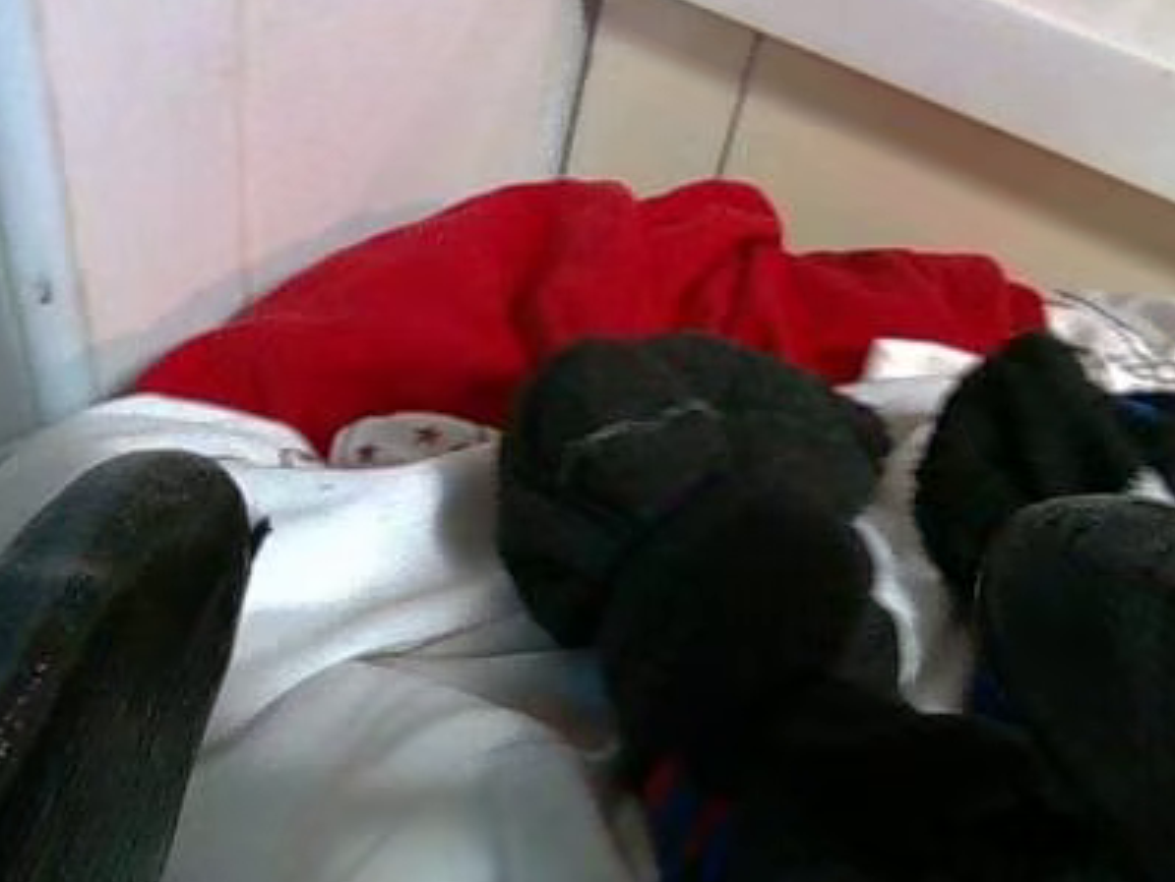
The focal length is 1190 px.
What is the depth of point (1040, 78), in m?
0.344
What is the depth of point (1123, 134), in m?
0.340
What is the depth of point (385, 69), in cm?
33.6
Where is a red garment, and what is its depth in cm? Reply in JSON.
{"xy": [429, 317], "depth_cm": 26.5}
